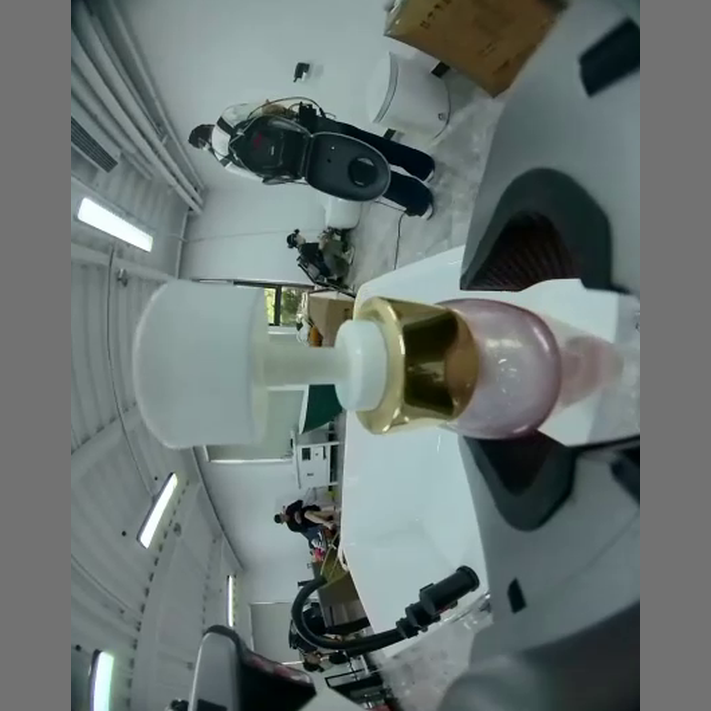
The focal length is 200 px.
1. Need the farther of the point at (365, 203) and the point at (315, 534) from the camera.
The point at (315, 534).
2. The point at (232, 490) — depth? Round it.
About 3.3 m.
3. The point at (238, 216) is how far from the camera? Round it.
About 2.5 m.
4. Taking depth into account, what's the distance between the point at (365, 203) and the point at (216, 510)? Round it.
About 6.2 m.
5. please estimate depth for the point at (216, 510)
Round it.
About 3.3 m.
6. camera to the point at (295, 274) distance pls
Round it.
About 3.0 m.
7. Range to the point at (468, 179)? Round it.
About 0.8 m.
